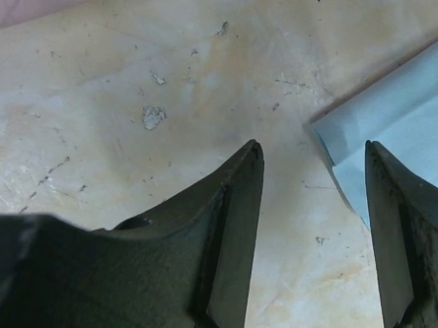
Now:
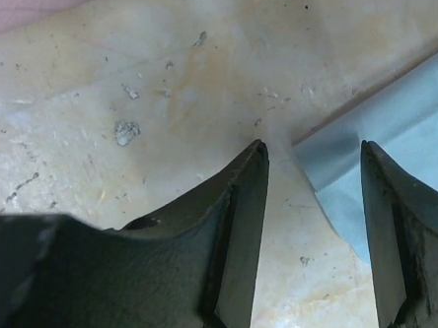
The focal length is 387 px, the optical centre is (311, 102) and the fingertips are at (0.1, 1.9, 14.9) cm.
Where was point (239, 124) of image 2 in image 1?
[258, 109]
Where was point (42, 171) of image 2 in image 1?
[73, 155]
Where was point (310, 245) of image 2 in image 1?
[325, 225]
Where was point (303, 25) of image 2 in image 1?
[316, 16]
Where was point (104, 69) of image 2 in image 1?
[133, 56]
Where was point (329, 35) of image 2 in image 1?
[340, 26]
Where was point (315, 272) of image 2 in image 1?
[329, 251]
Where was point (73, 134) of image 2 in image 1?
[103, 119]
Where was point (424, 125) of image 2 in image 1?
[429, 106]
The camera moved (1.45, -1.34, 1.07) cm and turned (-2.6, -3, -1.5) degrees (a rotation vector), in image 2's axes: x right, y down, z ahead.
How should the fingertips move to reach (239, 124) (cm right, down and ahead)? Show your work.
Same point in image 1: (258, 109)
Lens distortion: small
With the camera's turn undone = (258, 109) rotated by (2.6, 3, 1.5) degrees = (279, 90)
Shift in x = 279 - 239 = 40 px
Pixels from centre = 279 - 311 = -32 px
Depth = (focal length * move right - pixels from centre * move ahead) / shift = (387 * 1.45 - (-32) * 1.07) / 40 = (561.15 - (-34.24)) / 40 = 595.39 / 40 = 14.9 cm
Right of the camera = (x - centre x) * depth / focal length = (239 - 311) * 14.9 / 387 = -2.8 cm
Down from the camera = (y - centre y) * depth / focal length = (124 - 102) * 14.9 / 387 = 0.8 cm
Offset = (right, down, depth) - fingertips = (-2.8, 0.8, 14.9) - (0.1, 1.9, 14.9) = (-2.9, -1.1, 0.0) cm
Is that point where the fingertips would close? maybe
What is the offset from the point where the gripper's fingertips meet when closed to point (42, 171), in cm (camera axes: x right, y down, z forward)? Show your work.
Same point in image 1: (73, 155)
Lens distortion: small
With the camera's turn undone = (73, 155) rotated by (2.6, 3, 1.5) degrees = (100, 130)
Shift in x = 100 - 42 = 58 px
Pixels from centre = 100 - 311 = -211 px
Depth = (focal length * move right - pixels from centre * move ahead) / shift = (387 * 1.45 - (-211) * 1.07) / 58 = (561.15 - (-225.77)) / 58 = 786.92 / 58 = 13.6 cm
Right of the camera ≈ -9.6 cm
Down from the camera ≈ 2.5 cm
Offset = (right, down, depth) - fingertips = (-9.6, 2.5, 13.6) - (0.1, 1.9, 14.9) = (-9.7, 0.6, -1.3) cm
Is that point where the fingertips would close? no
